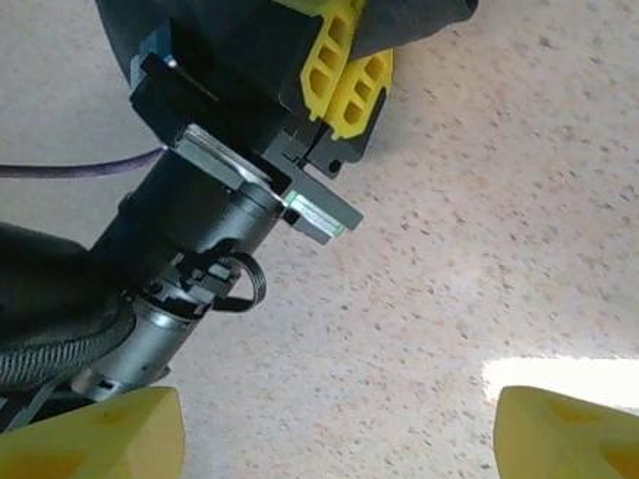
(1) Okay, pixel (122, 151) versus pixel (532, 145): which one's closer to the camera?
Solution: pixel (532, 145)
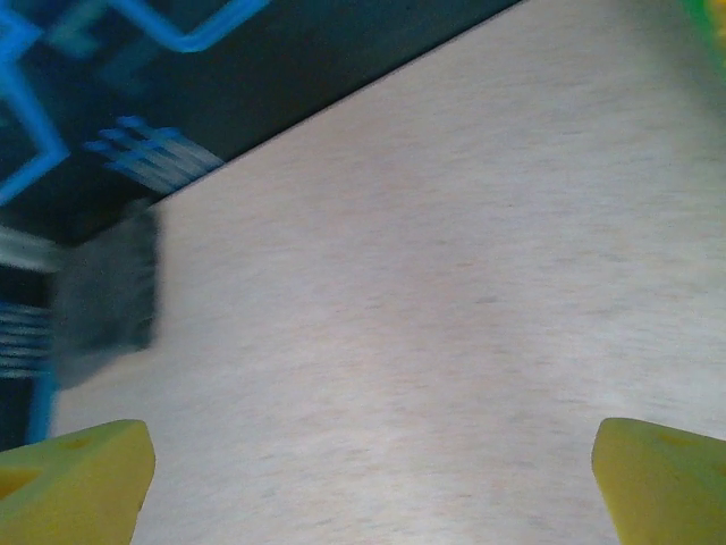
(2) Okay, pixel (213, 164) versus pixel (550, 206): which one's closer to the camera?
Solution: pixel (550, 206)
